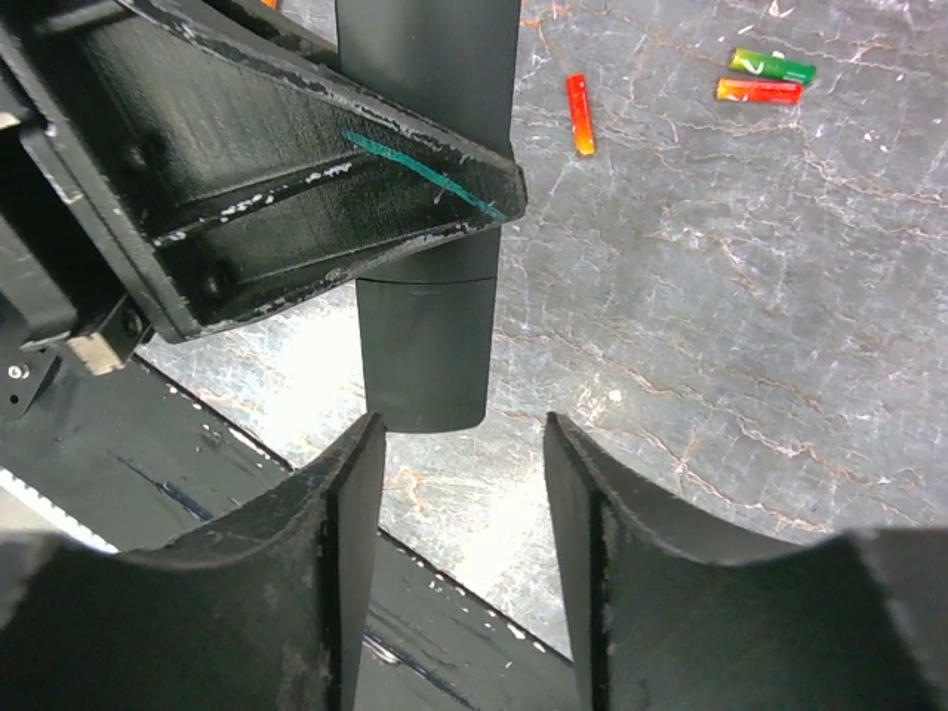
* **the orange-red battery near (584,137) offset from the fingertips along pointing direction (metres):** 0.212
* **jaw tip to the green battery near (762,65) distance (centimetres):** 27.8
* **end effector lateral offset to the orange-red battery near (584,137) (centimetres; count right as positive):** +6.7
